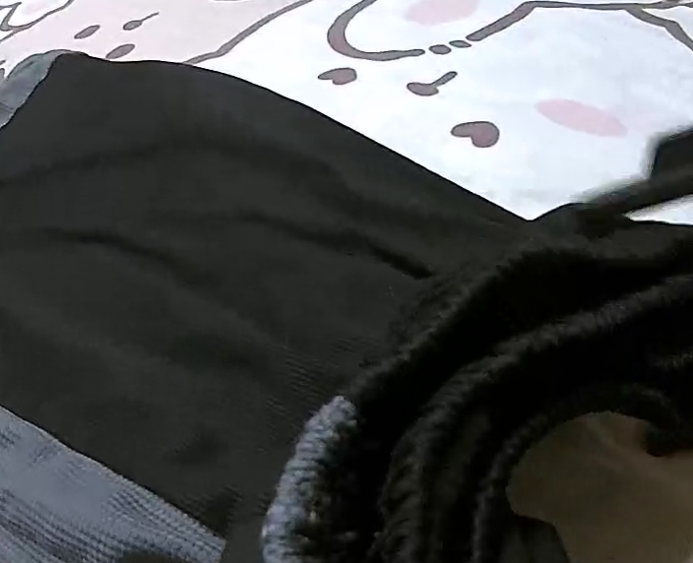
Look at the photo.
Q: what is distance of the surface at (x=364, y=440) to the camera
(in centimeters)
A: It's roughly 9.3 cm from the lens.
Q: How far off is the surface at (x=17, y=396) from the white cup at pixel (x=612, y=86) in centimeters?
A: I can't see the white cup here.
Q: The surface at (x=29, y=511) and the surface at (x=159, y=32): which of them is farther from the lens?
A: The surface at (x=159, y=32) sits farther back.
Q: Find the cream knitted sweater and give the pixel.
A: This image doesn't seem to have a cream knitted sweater in it.
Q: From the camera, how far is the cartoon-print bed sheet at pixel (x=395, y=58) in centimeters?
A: Depth: 34.2 cm.
